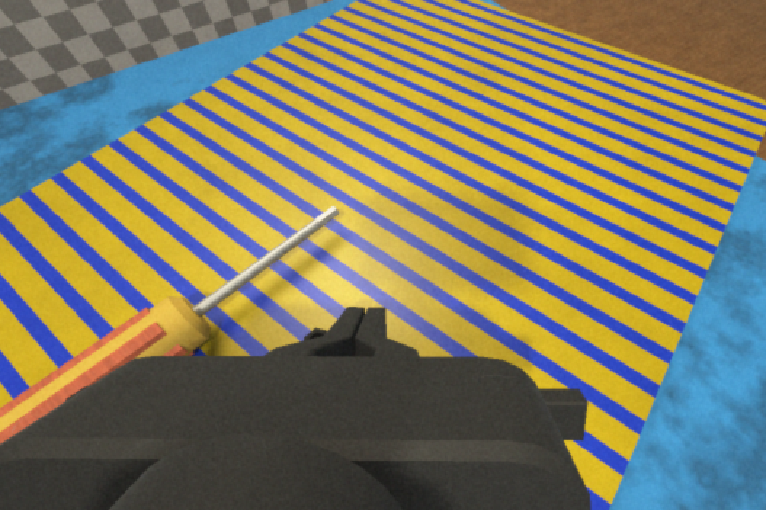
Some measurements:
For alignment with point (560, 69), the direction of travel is right.
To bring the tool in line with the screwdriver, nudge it left.
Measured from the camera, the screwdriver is 12.5 centimeters away.
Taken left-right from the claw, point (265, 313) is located 4.4 centimeters left.
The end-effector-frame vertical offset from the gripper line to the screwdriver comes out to 0.3 centimeters down.
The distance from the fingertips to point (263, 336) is 4.4 centimeters.
